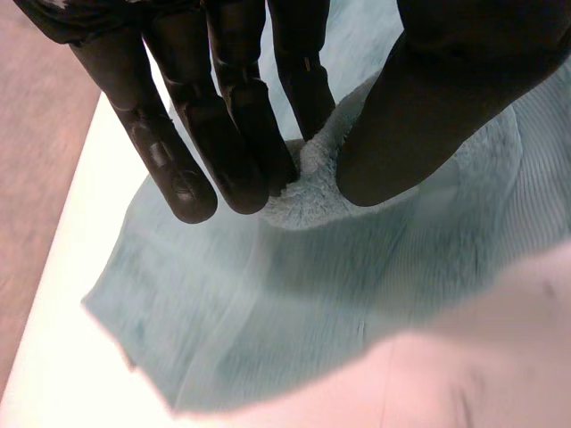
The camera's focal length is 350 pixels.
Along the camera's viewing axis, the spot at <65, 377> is 0.40 m out.
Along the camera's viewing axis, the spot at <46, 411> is 0.40 m out.
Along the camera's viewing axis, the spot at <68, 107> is 0.53 m out.
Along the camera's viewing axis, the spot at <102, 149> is 0.50 m out.
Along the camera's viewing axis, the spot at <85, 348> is 0.39 m out.
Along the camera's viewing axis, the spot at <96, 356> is 0.37 m out.
